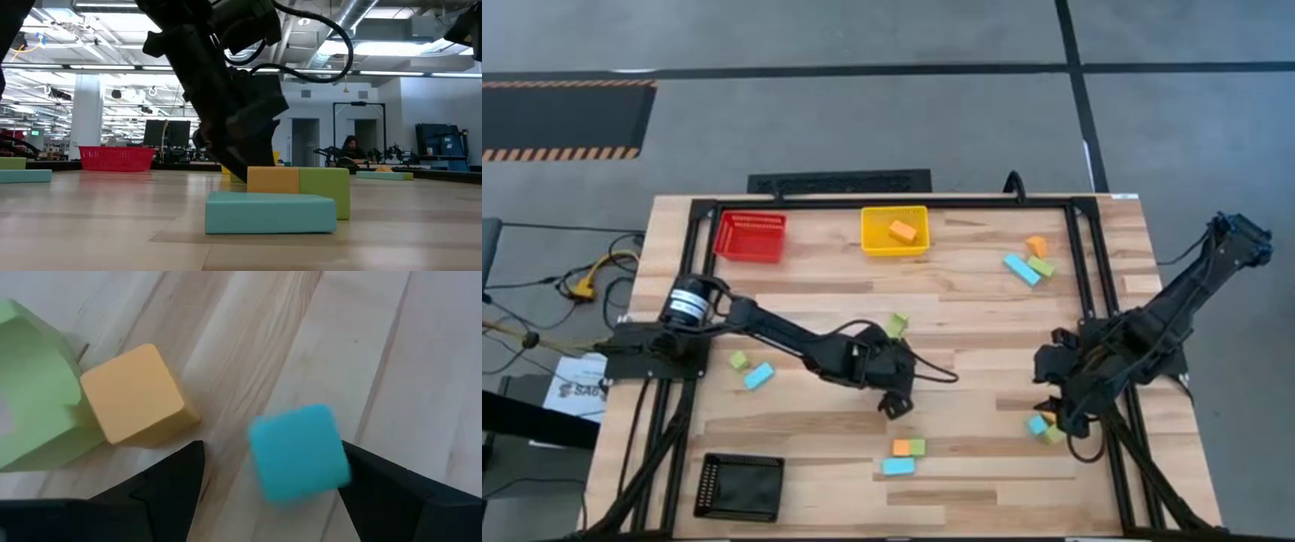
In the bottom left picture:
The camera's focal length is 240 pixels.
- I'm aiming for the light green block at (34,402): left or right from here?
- I'm going with left.
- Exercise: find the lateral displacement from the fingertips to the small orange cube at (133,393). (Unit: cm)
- Roughly 4.7 cm to the left.
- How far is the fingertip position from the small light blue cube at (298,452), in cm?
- That's about 3.3 cm.
